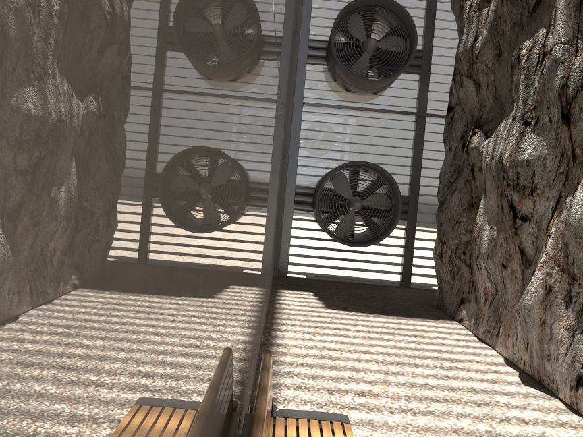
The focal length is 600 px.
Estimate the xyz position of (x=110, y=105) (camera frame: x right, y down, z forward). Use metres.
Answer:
(-0.14, -0.09, 0.48)

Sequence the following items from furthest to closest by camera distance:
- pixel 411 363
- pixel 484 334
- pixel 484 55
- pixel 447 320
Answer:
pixel 447 320
pixel 484 55
pixel 484 334
pixel 411 363

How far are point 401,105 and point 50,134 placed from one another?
41.1ft

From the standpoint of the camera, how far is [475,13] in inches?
365

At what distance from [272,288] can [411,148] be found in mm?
4227

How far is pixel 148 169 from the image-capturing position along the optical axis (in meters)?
0.63

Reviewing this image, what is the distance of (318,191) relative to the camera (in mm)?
10986

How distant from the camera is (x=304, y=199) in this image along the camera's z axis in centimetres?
1236

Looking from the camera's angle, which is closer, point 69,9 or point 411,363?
point 69,9

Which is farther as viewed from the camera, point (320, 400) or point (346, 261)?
point (346, 261)

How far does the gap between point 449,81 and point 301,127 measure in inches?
127

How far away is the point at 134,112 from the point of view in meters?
0.55

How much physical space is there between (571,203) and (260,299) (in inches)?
125

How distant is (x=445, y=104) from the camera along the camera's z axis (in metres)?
12.4

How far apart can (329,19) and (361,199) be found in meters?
3.81

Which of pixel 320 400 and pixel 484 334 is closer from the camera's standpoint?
pixel 320 400

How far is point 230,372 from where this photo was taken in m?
2.12

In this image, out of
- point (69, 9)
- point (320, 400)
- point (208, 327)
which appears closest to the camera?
point (69, 9)

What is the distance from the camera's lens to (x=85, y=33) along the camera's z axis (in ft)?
1.33

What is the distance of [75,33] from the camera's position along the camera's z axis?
39cm

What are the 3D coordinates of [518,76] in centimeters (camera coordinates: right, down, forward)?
(278, -174, 726)

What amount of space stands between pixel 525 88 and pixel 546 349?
306cm

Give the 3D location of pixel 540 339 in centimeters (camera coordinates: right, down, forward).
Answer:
(247, 120, 595)
